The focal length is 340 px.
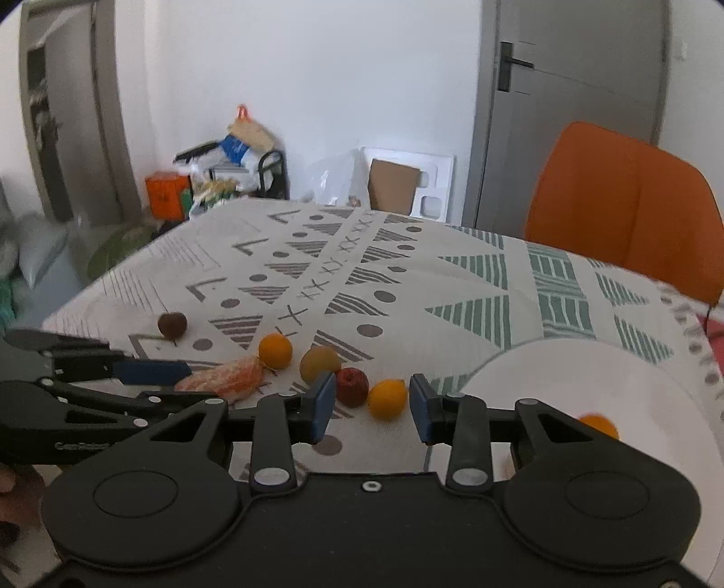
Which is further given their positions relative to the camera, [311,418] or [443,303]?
[443,303]

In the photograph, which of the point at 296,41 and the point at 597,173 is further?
the point at 296,41

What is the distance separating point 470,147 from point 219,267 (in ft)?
4.524

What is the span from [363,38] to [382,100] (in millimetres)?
334

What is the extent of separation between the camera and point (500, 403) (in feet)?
0.577

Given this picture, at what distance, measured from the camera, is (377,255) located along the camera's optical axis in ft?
1.130

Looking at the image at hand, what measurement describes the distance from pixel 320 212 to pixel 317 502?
41.9 cm

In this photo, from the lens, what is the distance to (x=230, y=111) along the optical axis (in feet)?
5.406

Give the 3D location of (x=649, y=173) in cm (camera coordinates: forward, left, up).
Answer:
(46.0, -54.2, 24.7)

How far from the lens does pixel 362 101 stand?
142.0 cm

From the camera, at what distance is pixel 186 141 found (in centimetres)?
187.0

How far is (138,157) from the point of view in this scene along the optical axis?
6.490 ft

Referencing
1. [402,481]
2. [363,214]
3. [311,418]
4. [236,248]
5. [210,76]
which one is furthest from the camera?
[210,76]

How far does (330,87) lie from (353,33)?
1.011ft

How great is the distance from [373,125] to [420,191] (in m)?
0.394

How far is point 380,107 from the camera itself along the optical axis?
141.5cm

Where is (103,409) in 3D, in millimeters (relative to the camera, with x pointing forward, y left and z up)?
(113, 124, -51)

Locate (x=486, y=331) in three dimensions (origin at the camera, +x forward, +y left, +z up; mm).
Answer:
(254, -90, -26)

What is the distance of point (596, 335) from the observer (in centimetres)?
24.8

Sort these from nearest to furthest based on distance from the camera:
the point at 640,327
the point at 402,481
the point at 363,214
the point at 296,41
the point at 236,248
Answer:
the point at 402,481 → the point at 640,327 → the point at 236,248 → the point at 363,214 → the point at 296,41

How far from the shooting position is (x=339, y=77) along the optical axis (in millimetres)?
1375

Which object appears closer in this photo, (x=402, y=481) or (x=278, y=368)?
(x=402, y=481)

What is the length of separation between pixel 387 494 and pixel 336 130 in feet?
5.725
